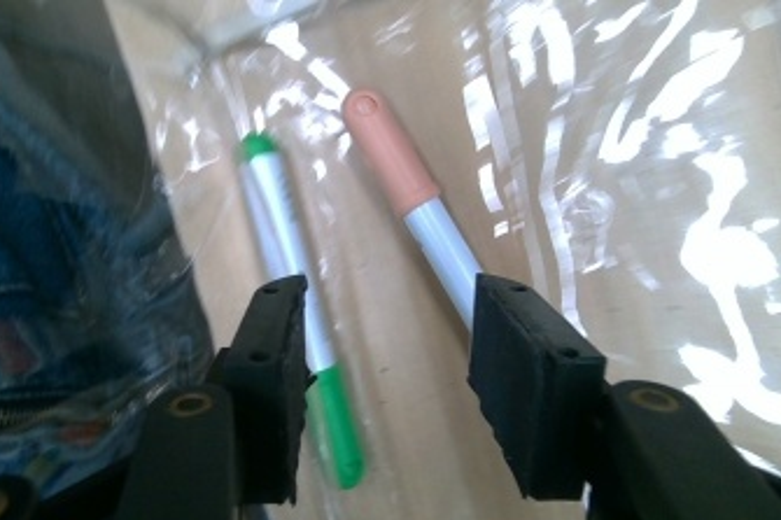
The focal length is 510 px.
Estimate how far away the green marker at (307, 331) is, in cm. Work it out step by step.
Actual span: about 13.4 cm
Opposite edges: (251, 136), (352, 486)
Span in the image = sqrt((352 - 251)^2 + (486 - 136)^2) = 364 px
Depth = focal length * actual span / span in the image = 510 * 13.4 / 364 = 18.8 cm
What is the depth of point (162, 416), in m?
0.066
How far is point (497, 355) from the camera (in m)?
0.089
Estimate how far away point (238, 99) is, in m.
0.194
